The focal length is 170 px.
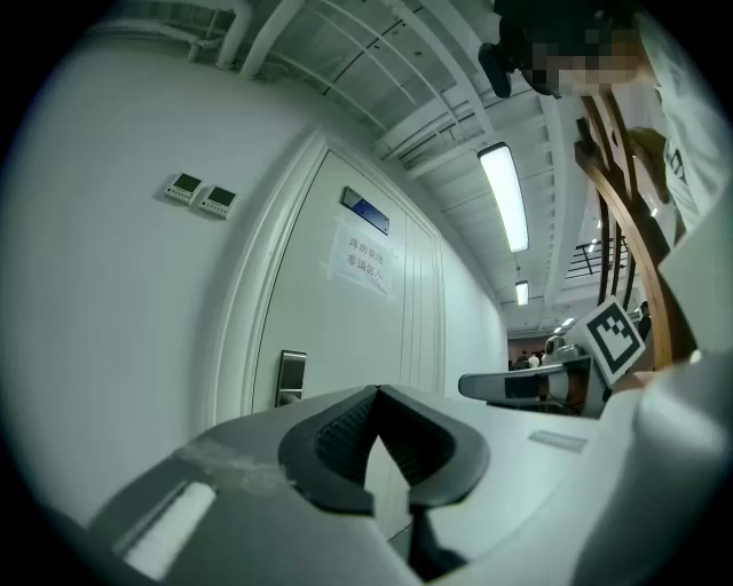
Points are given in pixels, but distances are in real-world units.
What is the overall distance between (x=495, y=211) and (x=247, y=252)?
183.4 centimetres

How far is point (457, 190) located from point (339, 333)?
4.763 ft

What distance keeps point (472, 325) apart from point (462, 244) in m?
0.848

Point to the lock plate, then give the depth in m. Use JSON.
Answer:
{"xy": [290, 378], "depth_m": 0.419}

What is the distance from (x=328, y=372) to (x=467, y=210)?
1686 mm

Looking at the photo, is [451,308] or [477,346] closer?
[451,308]

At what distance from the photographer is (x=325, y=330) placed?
0.526 metres

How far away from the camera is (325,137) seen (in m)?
0.617

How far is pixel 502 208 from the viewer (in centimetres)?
100.4

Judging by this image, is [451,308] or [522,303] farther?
[522,303]

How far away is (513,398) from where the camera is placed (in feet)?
0.381

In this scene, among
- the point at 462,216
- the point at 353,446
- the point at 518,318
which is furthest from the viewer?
the point at 518,318

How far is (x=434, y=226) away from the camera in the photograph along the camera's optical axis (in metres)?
1.232

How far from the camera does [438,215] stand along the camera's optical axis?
1.334 metres

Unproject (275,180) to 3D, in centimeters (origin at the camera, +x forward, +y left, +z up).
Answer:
(45.8, 30.2, 37.4)

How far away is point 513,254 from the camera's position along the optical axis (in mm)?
1722

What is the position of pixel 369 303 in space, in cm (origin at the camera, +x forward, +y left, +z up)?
(66.4, -0.1, -3.2)

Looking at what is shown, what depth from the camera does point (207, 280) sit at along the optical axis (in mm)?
321
